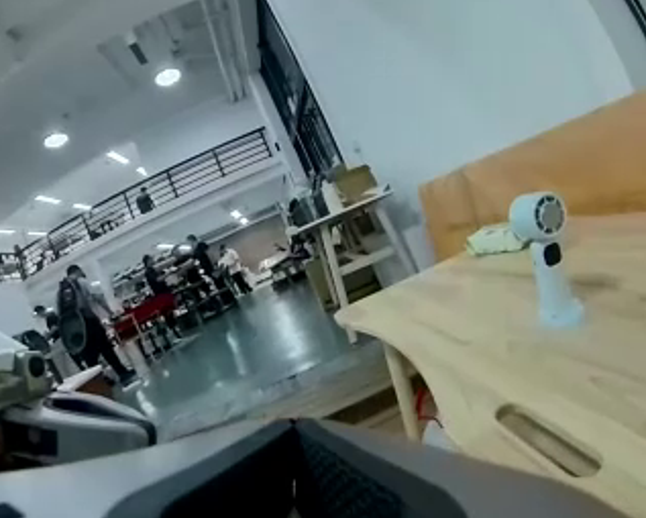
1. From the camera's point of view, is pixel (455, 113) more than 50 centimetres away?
Yes
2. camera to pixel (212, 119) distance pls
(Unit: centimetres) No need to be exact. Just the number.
552
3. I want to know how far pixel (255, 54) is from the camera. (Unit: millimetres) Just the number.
5308
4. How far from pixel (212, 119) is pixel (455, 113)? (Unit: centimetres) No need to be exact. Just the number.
549
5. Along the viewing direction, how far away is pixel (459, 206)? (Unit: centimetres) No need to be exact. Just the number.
138
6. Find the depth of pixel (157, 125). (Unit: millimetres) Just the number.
5302
